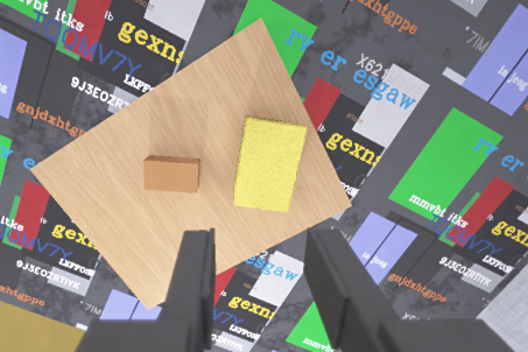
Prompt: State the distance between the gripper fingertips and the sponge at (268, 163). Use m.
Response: The distance from the fingertips to the sponge at (268, 163) is 0.253 m.

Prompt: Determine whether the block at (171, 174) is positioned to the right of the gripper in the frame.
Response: No

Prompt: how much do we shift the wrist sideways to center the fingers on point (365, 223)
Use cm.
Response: With respect to the gripper tips, the lateral displacement of point (365, 223) is 19.0 cm to the right.

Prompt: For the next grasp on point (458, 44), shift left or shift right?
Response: The side of the gripper that point (458, 44) is on is the right.

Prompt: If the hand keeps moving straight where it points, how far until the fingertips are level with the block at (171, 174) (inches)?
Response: Moving straight along its axis, the tool tip reaches the level of the block at (171, 174) after 9.8 in.

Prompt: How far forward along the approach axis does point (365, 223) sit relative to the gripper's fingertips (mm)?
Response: Depth-wise, along the approach, point (365, 223) lies in front of the fingers by 280 mm.

